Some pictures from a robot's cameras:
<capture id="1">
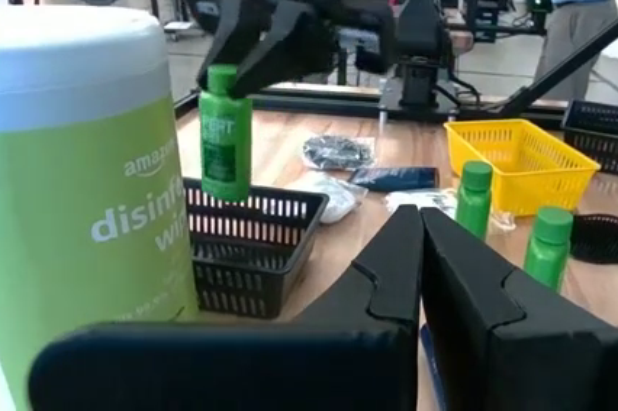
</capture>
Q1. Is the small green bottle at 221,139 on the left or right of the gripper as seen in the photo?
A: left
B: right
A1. A

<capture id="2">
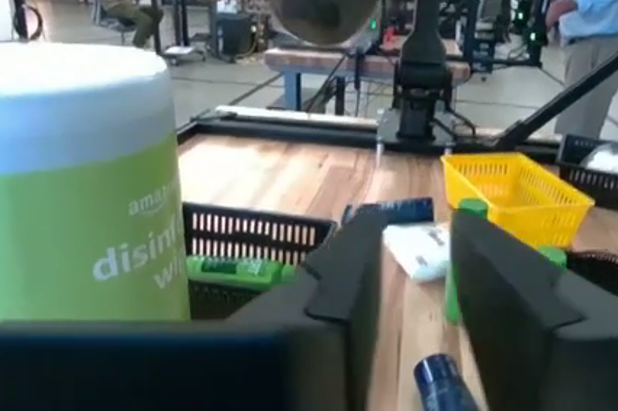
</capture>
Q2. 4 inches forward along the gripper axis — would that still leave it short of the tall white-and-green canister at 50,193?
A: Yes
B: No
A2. B

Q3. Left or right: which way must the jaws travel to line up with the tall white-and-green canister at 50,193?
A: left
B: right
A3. A

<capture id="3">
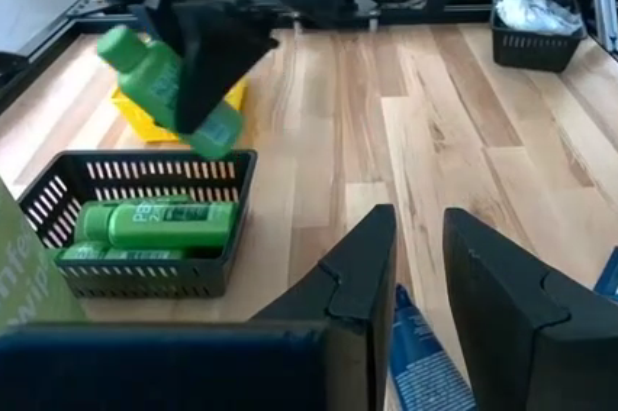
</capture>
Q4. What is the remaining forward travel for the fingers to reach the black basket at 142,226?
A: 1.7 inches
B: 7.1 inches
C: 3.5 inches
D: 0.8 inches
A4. B

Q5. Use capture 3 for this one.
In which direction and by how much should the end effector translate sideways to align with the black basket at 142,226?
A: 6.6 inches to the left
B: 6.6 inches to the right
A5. A

